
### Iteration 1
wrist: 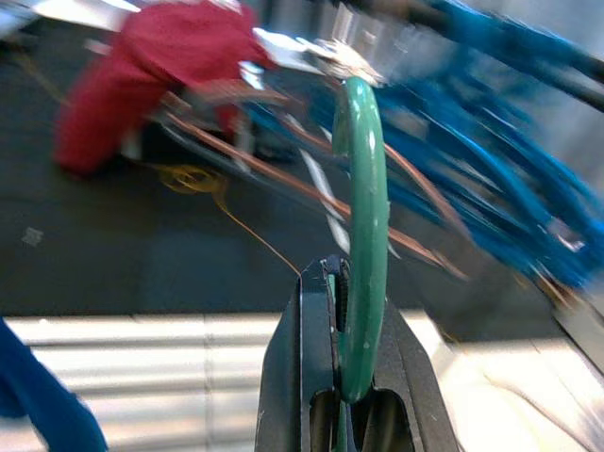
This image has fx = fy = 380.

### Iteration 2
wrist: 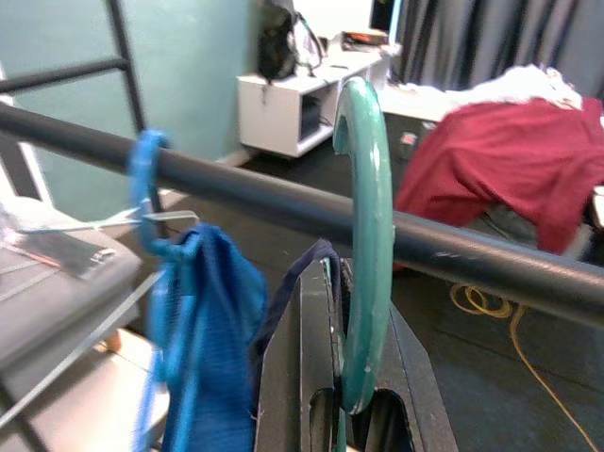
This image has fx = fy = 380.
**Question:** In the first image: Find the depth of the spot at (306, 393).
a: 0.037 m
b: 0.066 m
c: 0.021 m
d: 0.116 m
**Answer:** b

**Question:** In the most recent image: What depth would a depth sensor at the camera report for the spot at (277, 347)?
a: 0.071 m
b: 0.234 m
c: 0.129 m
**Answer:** a

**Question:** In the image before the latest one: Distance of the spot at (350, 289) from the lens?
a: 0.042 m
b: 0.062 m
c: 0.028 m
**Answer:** b

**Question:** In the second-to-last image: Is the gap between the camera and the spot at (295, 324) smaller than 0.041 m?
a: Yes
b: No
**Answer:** b

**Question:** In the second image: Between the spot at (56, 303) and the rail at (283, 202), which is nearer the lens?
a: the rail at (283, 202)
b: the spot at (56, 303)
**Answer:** a

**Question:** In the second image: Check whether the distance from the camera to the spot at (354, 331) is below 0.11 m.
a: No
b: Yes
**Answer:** b

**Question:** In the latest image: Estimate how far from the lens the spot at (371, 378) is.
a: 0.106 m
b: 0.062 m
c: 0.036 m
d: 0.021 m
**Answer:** b

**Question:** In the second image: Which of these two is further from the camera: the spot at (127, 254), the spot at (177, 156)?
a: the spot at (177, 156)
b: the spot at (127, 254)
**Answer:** b

